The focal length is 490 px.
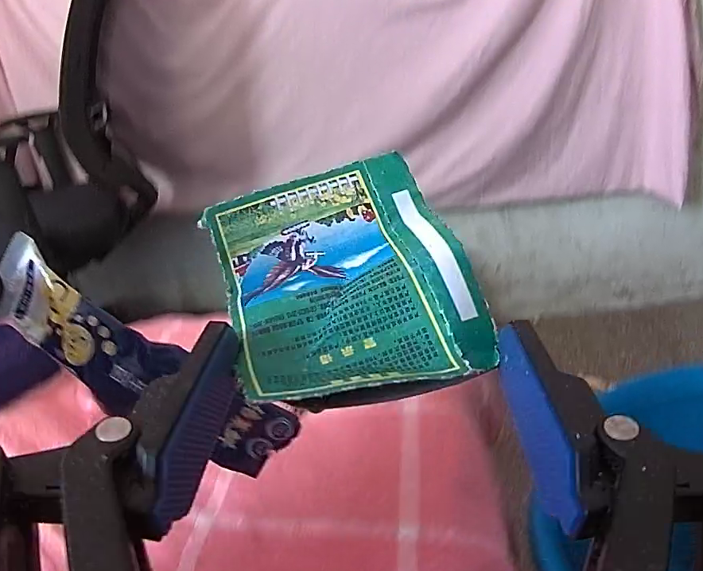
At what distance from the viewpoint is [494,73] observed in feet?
2.941

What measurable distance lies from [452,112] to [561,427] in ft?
3.168

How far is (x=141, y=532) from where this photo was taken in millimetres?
66

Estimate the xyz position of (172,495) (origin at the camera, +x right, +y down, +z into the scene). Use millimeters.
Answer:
(-30, 37, 75)

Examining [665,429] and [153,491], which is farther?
[665,429]

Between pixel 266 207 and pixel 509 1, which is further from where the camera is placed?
pixel 509 1

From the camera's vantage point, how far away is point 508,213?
1.084 metres

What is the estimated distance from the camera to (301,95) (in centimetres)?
98.8

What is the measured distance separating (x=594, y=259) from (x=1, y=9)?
173.4 centimetres

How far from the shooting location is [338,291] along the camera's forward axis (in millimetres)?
126

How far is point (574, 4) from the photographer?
2.582 feet

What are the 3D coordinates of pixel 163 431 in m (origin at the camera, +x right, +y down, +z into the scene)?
(-0.033, 0.027, 0.080)

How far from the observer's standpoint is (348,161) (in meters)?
1.034

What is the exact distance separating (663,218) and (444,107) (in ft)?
2.060

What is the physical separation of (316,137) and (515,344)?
38.83 inches

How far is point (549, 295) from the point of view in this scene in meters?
1.173

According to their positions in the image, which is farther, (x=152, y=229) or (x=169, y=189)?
(x=152, y=229)
